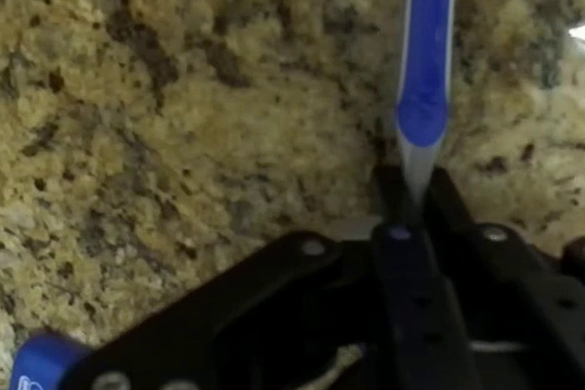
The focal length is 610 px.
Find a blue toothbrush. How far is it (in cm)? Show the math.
Position in the image: (427, 120)
Opposite edges: (405, 19), (451, 21)
Apparent size = sqrt((451 - 405)^2 + (21 - 19)^2) = 46 px
Real size ≈ 1.1 cm
Depth = focal length * real size / apparent size = 610 * 1.1 / 46 = 14.6 cm
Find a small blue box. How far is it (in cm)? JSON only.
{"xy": [48, 352], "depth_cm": 21.6}
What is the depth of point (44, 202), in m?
0.212
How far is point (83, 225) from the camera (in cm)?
21.0
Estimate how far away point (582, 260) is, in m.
0.119
